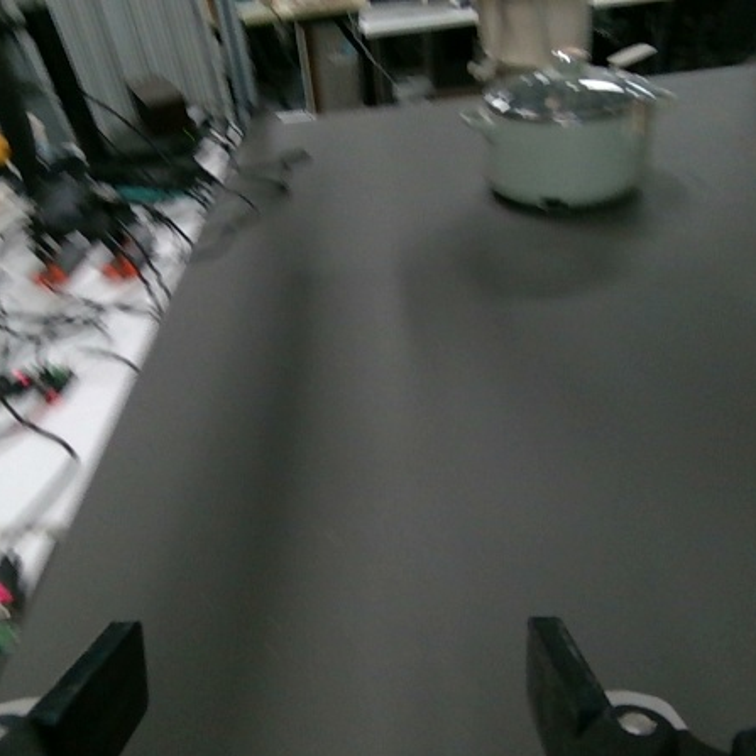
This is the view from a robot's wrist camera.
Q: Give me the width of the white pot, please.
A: 25.1 centimetres
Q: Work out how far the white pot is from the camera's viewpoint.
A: 88.0 centimetres
